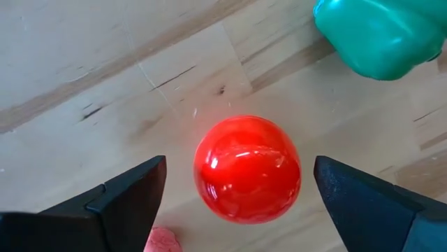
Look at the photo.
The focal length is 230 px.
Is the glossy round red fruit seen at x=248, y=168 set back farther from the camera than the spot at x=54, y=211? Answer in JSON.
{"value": true}
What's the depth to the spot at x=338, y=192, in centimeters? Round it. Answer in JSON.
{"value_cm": 9}
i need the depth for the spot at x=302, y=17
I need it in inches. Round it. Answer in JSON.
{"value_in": 5}
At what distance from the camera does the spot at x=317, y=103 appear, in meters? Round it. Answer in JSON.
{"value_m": 0.14}
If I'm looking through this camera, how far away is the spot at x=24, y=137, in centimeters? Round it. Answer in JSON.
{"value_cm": 12}
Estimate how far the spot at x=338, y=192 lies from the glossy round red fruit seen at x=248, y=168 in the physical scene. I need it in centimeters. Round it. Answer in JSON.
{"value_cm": 4}
